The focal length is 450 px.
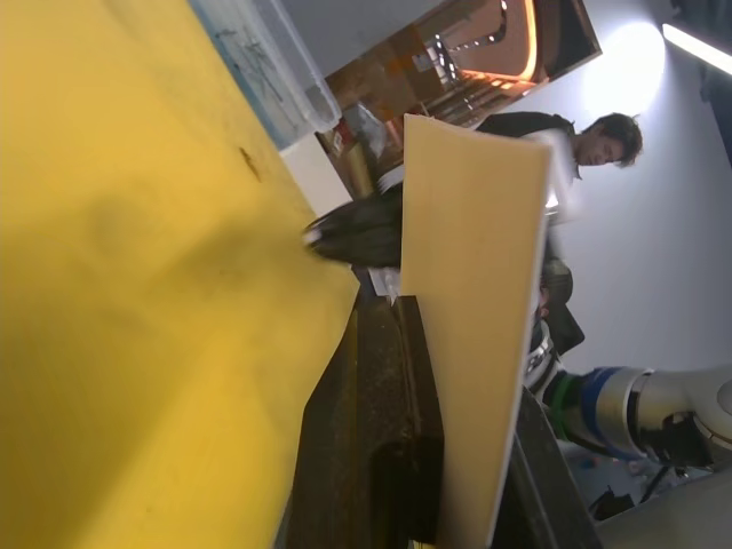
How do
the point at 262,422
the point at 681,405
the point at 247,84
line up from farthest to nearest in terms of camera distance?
the point at 247,84 > the point at 681,405 > the point at 262,422

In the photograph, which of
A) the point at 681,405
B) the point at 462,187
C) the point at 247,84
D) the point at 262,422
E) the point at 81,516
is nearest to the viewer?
the point at 462,187

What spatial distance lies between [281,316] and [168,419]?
12.8 cm

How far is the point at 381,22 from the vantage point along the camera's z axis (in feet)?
3.12

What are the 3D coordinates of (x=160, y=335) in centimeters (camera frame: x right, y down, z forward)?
(-9.1, 2.6, 19.8)

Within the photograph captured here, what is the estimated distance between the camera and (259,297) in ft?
0.94

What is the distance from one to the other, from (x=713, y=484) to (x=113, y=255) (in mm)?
337

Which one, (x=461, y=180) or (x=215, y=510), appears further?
(x=215, y=510)

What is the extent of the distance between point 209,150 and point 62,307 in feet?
0.63

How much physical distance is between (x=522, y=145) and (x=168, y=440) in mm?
175

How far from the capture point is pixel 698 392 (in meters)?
0.31

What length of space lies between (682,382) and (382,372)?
13.43 inches

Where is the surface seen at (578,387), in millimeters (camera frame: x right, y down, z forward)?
(175, 93, 377)

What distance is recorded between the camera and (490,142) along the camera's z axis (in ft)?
0.19

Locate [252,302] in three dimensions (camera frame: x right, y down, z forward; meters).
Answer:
(-0.071, 0.016, 0.278)

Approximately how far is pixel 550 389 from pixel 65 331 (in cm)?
36.2

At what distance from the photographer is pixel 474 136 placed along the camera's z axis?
63 mm

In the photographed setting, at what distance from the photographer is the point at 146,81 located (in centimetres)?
28.9

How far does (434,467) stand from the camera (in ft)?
0.20

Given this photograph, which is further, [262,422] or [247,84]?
[247,84]

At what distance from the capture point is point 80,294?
17.1 centimetres

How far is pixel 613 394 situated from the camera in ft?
1.15
